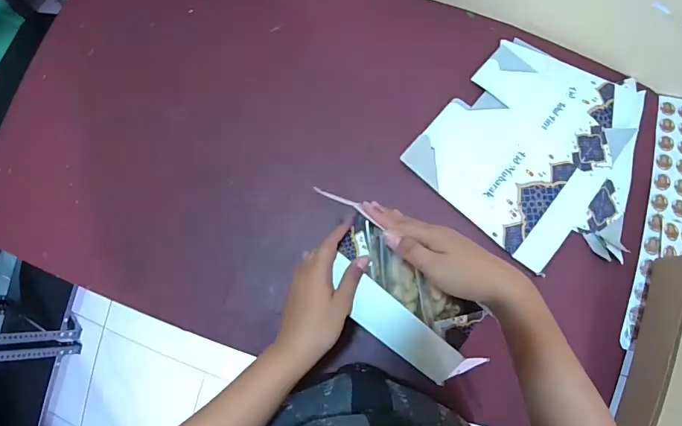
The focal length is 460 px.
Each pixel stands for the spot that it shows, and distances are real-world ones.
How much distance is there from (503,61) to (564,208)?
0.854 ft

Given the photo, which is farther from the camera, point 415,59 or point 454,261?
point 415,59

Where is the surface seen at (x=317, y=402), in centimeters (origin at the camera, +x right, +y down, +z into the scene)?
(-2.6, 20.3, 46.4)

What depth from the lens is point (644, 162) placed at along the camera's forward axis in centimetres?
65.9

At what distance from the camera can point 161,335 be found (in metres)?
1.348

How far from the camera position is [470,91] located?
2.264 ft

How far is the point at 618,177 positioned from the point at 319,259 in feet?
1.688

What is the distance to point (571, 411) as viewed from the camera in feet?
1.082

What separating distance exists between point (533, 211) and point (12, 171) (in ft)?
2.952

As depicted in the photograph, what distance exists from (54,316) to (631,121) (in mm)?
1609

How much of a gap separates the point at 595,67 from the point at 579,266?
1.182 ft

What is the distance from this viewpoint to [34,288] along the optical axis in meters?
1.262

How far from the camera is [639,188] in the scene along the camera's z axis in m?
0.648

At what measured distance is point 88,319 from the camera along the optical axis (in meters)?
1.398

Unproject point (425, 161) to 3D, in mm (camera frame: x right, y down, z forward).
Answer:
(124, -77, 665)

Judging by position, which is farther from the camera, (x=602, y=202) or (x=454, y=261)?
(x=602, y=202)

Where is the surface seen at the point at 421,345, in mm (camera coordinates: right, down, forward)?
(85, 138, 460)

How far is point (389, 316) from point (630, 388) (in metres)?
0.397

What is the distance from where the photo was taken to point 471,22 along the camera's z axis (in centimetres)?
72.3

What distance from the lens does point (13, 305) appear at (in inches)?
50.01
